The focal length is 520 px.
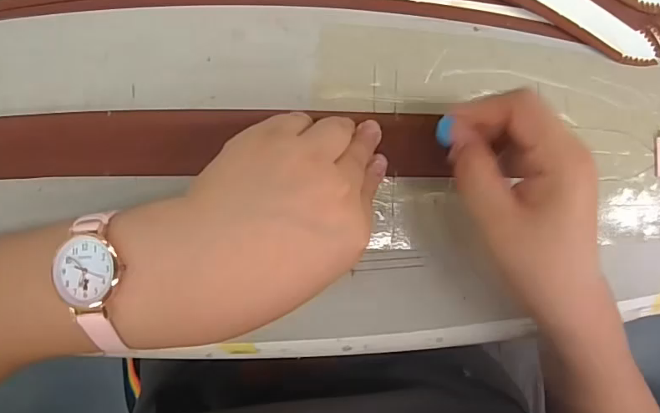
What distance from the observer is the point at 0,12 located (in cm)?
24.4

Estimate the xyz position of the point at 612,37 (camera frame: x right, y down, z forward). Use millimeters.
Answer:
(202, -118, 312)

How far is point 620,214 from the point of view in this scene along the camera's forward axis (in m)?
0.332

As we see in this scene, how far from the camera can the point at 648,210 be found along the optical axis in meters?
0.335

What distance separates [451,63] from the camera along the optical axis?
11.87 inches

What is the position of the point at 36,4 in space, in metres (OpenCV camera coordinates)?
(-0.172, -0.118, 0.250)

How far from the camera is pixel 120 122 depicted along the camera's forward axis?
0.870 ft

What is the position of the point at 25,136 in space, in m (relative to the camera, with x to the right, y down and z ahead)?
(-0.171, -0.039, 0.253)

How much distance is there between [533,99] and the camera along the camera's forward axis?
8.54 inches

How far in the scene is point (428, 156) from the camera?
0.300 m

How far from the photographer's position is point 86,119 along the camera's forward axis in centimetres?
26.2

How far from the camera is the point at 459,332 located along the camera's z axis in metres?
0.305
